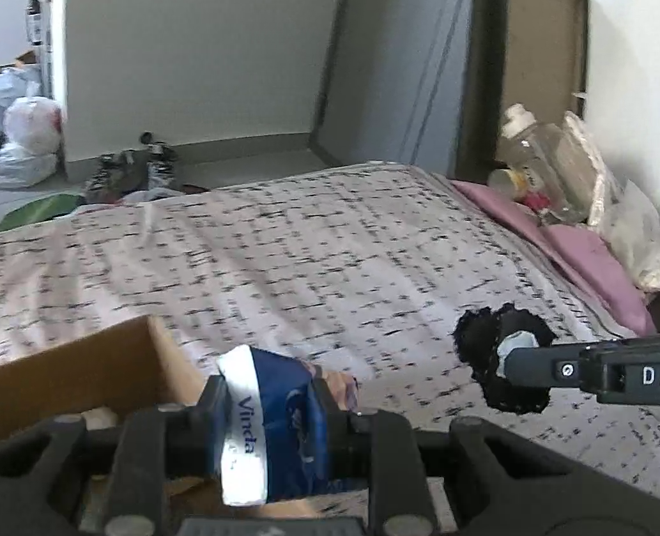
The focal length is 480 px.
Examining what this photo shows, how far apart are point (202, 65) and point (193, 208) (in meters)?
1.055

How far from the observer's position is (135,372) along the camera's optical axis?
0.285 meters

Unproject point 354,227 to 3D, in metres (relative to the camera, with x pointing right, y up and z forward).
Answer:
(0.029, 0.048, 0.570)

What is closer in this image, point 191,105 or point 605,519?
point 605,519

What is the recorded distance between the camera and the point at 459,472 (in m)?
0.086

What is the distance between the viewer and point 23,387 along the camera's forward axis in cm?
23.2

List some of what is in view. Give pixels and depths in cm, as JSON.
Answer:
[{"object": "toy", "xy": [499, 355], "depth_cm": 22.2}, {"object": "open brown cardboard box", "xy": [46, 381], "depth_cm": 24.1}]

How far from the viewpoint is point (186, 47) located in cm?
131.9

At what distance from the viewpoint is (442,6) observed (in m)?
1.194

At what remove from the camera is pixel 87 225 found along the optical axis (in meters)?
0.470

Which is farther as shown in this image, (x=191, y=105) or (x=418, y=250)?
(x=191, y=105)

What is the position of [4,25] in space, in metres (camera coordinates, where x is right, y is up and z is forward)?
(-1.566, 1.236, 1.732)

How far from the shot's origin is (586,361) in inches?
6.46

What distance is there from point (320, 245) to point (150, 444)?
460 millimetres

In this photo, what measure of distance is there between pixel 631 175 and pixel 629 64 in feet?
0.810

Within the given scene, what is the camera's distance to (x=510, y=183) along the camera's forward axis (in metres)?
0.804

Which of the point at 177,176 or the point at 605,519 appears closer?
the point at 605,519

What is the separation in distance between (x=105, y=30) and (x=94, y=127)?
0.313 m
